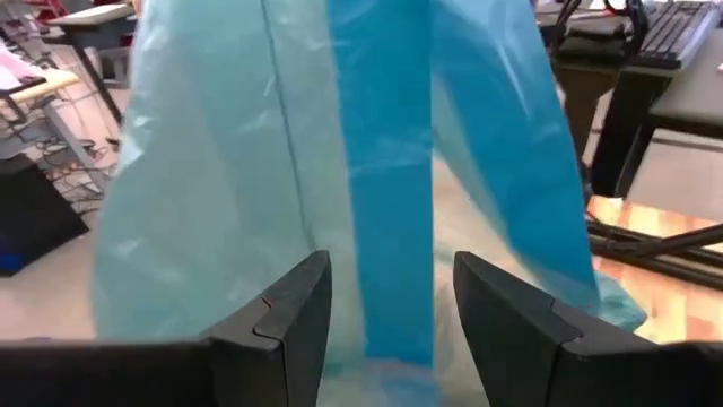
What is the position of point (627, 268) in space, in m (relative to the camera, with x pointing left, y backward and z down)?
(-0.468, -0.644, 0.109)

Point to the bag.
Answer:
[389, 170]

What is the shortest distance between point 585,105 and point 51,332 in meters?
2.199

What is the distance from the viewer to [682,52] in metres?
0.703

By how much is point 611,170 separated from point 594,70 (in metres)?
0.606

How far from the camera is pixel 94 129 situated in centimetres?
280.0

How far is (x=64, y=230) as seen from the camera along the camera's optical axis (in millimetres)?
2096

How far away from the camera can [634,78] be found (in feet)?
2.520

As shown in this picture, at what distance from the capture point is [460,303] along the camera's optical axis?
98mm

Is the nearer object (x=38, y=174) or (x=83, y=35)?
(x=38, y=174)

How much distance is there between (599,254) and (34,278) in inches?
100.84

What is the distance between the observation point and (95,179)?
2345 millimetres

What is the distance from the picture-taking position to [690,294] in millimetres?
593

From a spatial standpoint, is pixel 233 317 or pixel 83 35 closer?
pixel 233 317

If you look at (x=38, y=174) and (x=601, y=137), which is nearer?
(x=601, y=137)

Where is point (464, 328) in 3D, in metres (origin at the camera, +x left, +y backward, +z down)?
(-0.026, -0.096, 0.032)

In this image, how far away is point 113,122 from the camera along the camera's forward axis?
9.280ft

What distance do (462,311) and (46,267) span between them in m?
2.627
